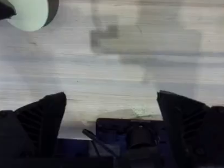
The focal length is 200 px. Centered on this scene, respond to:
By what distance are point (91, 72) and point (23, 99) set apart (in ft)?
0.543

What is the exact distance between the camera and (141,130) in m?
0.427

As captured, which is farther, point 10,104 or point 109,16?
point 10,104

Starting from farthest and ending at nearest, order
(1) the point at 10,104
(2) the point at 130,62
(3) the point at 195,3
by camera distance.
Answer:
(1) the point at 10,104, (2) the point at 130,62, (3) the point at 195,3

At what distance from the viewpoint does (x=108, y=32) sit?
0.362 metres

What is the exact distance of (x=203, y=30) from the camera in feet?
1.156

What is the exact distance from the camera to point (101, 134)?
0.460 m

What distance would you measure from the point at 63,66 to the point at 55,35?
0.198 ft

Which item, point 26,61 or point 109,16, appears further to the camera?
point 26,61

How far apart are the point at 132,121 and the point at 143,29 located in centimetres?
20.2

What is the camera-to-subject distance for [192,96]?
416mm

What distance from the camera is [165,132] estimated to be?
450 millimetres

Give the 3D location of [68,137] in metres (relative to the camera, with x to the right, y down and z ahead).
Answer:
(-0.106, 0.129, 0.485)

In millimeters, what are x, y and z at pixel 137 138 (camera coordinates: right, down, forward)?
(51, 111, 408)

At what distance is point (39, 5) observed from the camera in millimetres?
326

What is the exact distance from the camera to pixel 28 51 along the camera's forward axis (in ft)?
1.264

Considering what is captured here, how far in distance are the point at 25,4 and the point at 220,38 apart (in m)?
0.341

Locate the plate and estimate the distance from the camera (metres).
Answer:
(26, 6), 0.329 metres
